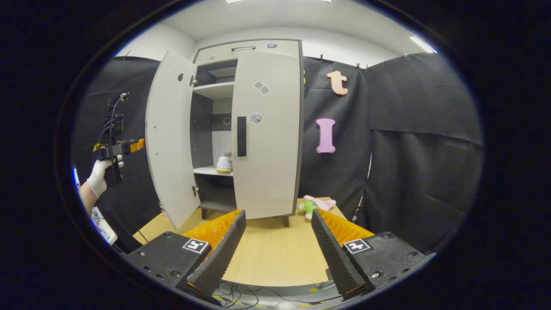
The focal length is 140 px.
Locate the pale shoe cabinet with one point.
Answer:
(247, 47)

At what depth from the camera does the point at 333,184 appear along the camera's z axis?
3.650ft

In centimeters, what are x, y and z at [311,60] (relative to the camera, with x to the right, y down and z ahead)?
(30.9, -99.9, 90.0)

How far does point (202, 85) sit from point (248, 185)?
0.62 metres

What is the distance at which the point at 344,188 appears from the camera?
111.6 centimetres

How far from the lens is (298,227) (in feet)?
2.08

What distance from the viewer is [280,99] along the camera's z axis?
0.47m

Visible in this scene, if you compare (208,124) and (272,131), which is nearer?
(272,131)

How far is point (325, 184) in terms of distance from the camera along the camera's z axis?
111.3 centimetres

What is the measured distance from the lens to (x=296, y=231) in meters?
0.60

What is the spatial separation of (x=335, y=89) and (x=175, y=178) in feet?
4.22

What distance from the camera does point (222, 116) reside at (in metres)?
0.77

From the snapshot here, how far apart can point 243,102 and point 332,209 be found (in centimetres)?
93.0

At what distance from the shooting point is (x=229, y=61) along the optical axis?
46.4cm

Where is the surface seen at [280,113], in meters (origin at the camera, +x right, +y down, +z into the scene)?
(0.014, -0.188, 0.484)

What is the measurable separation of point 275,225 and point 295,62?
0.88m
